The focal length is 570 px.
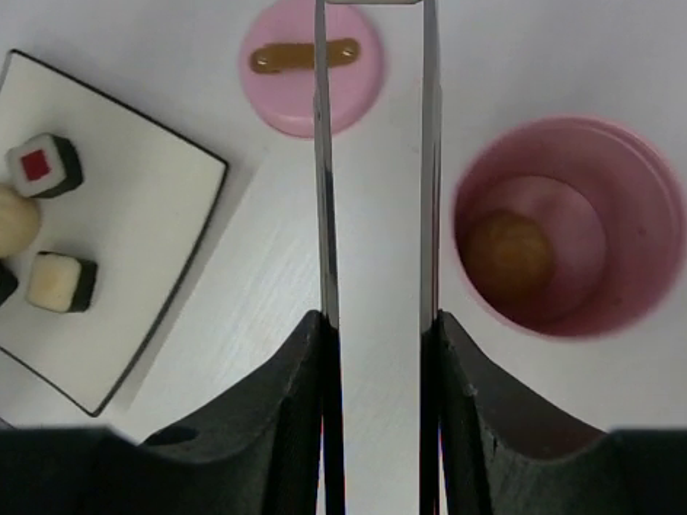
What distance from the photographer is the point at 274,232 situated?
0.44m

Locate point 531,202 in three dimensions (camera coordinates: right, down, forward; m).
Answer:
(0.133, -0.038, 0.391)

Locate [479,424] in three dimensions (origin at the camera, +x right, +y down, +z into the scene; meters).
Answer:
(0.018, 0.023, 0.076)

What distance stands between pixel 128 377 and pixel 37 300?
0.09 metres

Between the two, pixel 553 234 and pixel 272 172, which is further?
pixel 272 172

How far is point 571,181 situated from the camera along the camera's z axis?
36.4 cm

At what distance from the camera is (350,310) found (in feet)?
1.38

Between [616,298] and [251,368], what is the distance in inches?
10.38

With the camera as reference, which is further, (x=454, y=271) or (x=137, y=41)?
(x=137, y=41)

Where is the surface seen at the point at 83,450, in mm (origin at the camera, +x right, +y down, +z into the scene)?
(-15, 11, 35)

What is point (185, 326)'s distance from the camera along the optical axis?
448 mm

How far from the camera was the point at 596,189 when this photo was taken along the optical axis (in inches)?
13.50

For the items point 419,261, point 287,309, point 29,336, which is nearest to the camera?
point 419,261

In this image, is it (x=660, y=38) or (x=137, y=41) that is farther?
(x=137, y=41)

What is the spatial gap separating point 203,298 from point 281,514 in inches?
15.35

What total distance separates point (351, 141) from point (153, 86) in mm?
170

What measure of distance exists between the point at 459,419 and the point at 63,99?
1.566 feet

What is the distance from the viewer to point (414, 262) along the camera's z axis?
41.2 centimetres

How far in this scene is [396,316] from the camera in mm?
414

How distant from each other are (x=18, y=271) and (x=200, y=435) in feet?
1.52

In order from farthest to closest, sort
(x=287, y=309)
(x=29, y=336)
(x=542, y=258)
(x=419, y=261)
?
(x=29, y=336) > (x=287, y=309) > (x=419, y=261) > (x=542, y=258)

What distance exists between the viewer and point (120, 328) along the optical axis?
44.7cm

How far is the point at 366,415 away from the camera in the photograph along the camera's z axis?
41.5cm
